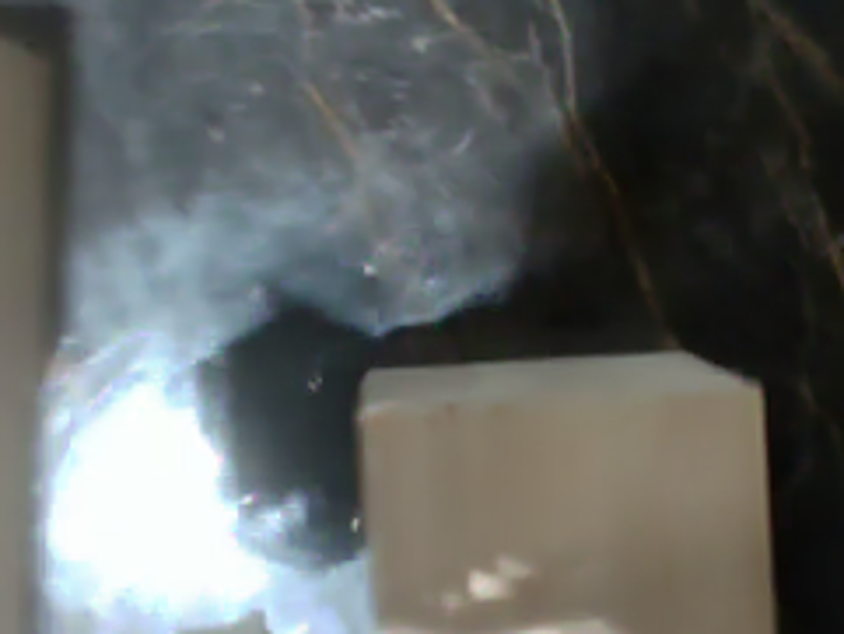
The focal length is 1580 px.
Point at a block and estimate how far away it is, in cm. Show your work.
Location: (565, 506)
Edge pixels: (374, 579), (769, 554)
Size in the image = √((769 − 374)² + (579 − 554)²) = 396 px
Physical size ≈ 5.7 cm
Distance from the camera = focal length × physical size / size in the image = 1580 × 5.7 / 396 = 22.7 cm
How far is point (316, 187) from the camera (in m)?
0.29
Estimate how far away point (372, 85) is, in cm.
29.0
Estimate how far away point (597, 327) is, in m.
0.29
